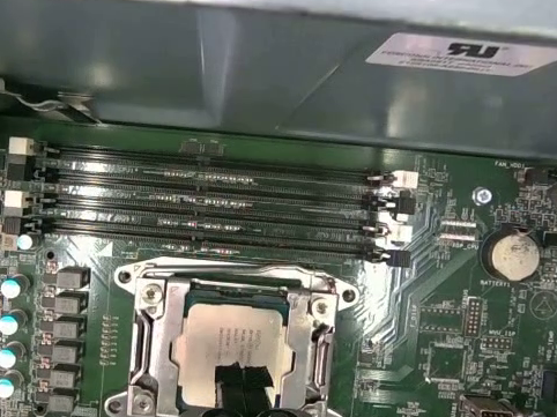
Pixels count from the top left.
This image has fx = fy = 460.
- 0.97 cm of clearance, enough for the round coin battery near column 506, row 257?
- Nope
